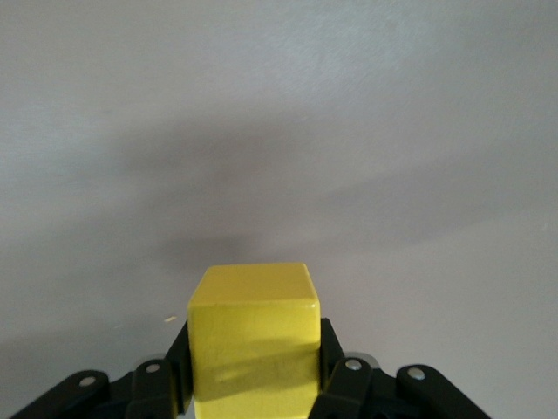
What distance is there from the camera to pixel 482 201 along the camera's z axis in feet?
0.84

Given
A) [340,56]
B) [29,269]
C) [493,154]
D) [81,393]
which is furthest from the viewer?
[29,269]

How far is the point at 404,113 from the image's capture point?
23.4 cm

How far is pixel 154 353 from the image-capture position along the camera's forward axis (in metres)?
0.29

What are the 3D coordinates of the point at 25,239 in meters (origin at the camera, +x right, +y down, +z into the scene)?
(-0.197, 0.022, 0.258)

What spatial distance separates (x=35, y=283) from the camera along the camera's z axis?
270 millimetres

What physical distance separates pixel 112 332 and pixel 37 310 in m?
0.06

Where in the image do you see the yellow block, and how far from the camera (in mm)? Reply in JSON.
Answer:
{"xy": [254, 324], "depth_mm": 122}

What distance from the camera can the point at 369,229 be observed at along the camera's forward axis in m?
0.26

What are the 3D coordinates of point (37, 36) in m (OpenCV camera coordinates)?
(-0.155, -0.111, 0.214)

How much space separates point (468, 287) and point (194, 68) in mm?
273

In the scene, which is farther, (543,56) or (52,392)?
(543,56)

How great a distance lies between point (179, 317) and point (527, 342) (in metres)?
0.31

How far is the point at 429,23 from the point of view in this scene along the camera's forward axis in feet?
0.71

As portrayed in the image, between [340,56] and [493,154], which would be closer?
[340,56]

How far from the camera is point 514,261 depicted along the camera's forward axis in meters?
0.27

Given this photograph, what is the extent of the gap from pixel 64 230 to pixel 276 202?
6.44 inches

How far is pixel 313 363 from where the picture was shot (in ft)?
0.41
